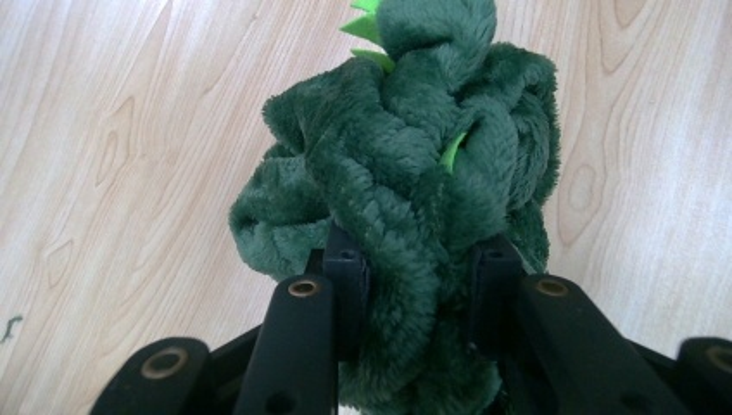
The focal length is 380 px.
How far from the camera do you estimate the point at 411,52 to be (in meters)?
0.078

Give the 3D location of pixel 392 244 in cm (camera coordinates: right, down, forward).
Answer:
(0.6, 0.8, 7.8)

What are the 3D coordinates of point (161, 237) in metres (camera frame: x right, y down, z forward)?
(-0.122, 0.019, 0.223)

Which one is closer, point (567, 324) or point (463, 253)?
point (567, 324)

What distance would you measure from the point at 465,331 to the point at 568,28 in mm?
198

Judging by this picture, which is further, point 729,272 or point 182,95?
point 182,95

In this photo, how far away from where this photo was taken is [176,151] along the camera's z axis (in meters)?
0.229

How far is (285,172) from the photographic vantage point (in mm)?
96

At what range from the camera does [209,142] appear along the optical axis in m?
0.226

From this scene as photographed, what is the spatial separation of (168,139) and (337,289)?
20.2cm

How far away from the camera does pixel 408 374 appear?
0.258 feet

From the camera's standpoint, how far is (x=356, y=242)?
8.2 centimetres

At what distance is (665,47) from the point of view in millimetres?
197

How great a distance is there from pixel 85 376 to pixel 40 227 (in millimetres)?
98

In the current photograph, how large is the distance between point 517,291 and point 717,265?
0.179 m

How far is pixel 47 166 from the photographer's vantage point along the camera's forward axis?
0.241m

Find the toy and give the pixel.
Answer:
(415,163)
